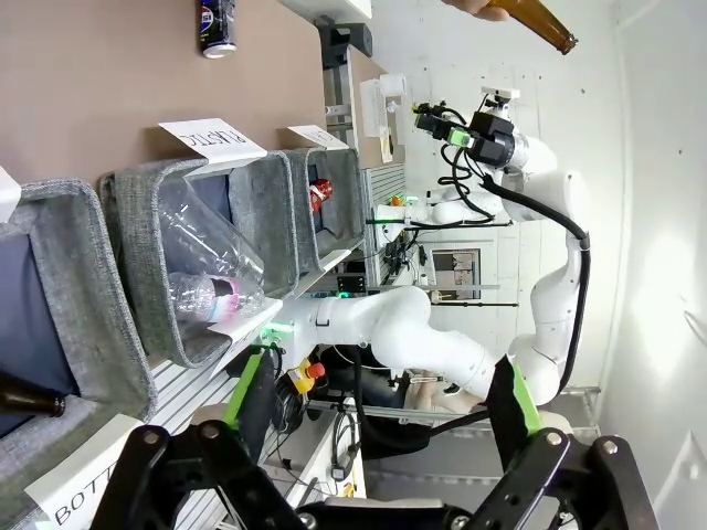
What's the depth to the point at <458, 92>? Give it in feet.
About 9.9 ft
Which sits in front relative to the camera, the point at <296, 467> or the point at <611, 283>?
The point at <296, 467>
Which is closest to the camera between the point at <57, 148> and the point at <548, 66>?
The point at <57, 148>
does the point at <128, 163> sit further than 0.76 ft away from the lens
Yes
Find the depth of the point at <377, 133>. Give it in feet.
About 6.5 ft
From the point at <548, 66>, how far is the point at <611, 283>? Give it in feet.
About 6.2 ft
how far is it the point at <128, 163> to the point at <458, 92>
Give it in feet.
About 10.3 ft
